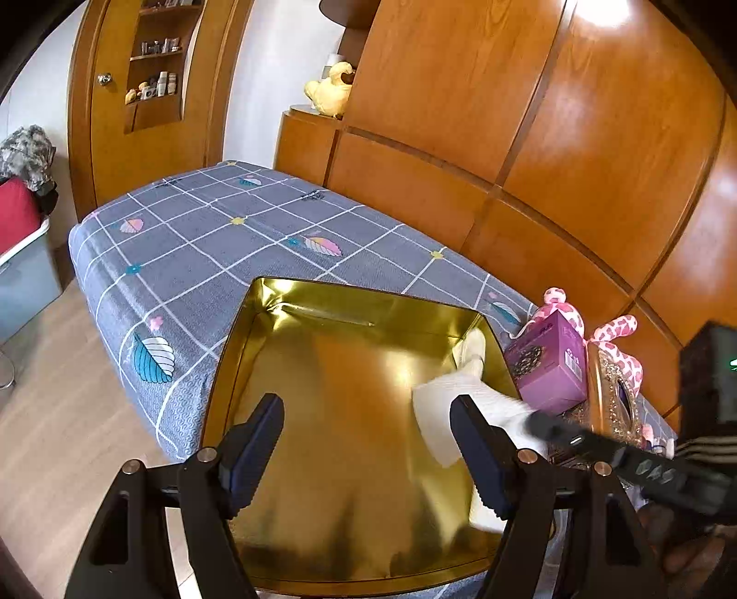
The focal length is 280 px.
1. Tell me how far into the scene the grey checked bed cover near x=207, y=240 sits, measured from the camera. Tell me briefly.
The range from the camera to the grey checked bed cover near x=207, y=240 is 0.394 m.
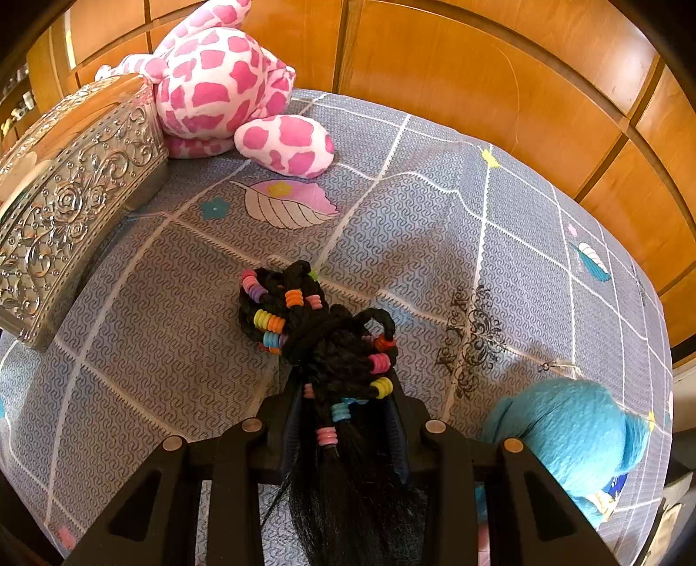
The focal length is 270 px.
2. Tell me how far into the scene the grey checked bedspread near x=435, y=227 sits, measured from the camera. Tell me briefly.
The range from the camera to the grey checked bedspread near x=435, y=227 is 0.176 m.
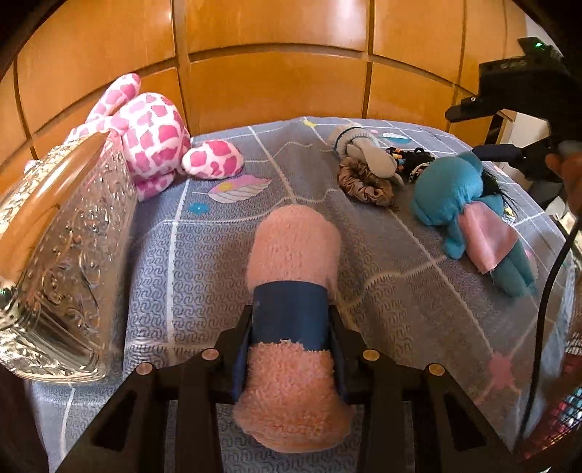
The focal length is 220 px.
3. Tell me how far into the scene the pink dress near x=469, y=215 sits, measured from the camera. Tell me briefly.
The range from the camera to the pink dress near x=469, y=215 is 0.145 m.
